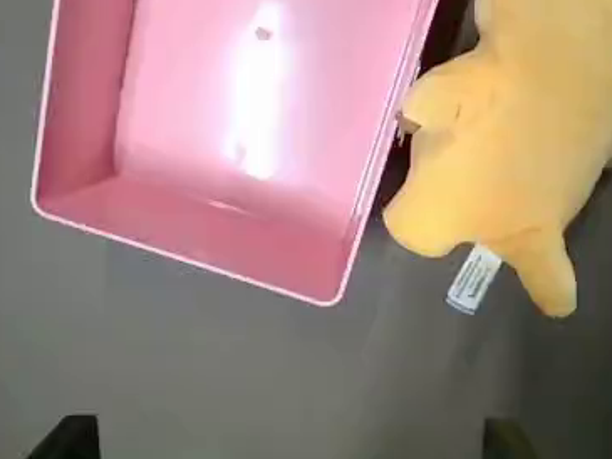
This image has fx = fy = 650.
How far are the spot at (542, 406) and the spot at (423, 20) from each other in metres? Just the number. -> 0.367
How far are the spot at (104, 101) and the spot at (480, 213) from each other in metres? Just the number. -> 0.312
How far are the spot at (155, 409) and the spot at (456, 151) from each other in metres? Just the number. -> 0.420
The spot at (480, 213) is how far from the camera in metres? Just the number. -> 0.416
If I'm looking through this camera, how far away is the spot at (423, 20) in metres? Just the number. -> 0.415
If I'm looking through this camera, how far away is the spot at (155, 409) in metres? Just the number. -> 0.656
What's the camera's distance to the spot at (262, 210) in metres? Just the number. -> 0.564
